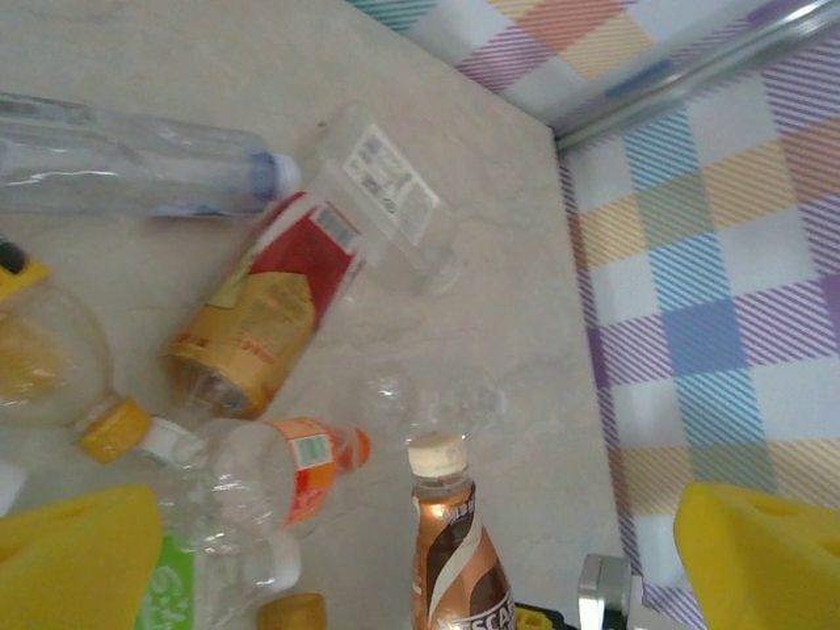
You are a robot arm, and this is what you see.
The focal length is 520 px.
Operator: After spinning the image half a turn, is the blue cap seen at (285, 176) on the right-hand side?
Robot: yes
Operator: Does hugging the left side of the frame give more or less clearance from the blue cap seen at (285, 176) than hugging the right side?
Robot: less
